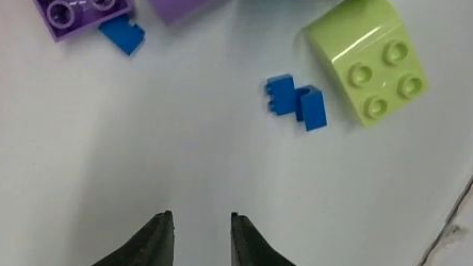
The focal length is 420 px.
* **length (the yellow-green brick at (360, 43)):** 49 mm
